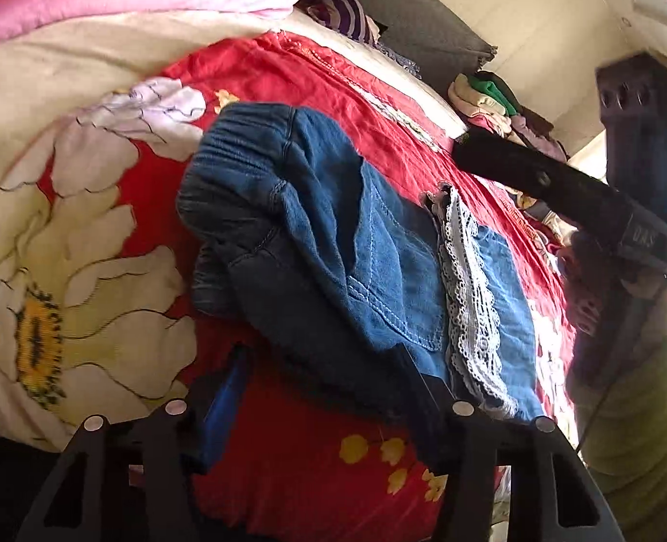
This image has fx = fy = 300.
The camera is separated from point x=321, y=371 by 108 mm.
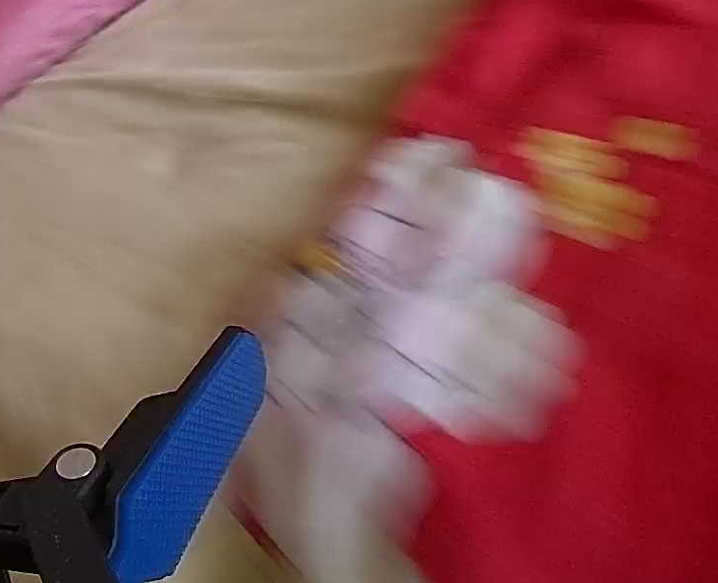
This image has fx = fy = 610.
The camera is separated from point x=474, y=76 by 227 mm.
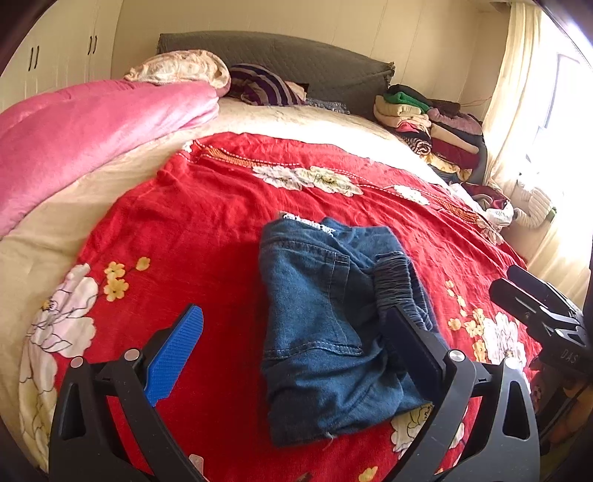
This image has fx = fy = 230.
The camera is separated from point x=257, y=234 by 255 mm.
